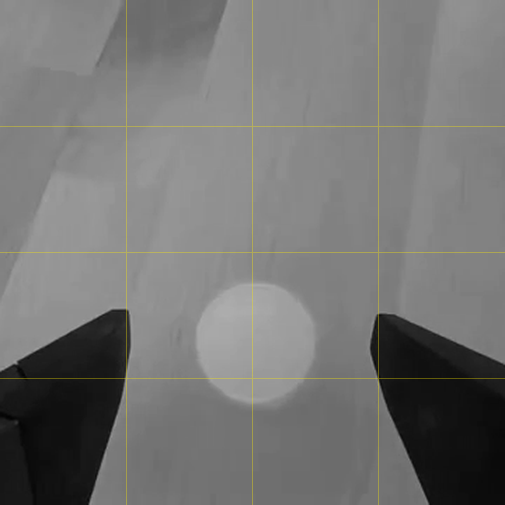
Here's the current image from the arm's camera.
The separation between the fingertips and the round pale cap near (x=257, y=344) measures 1.3 centimetres.
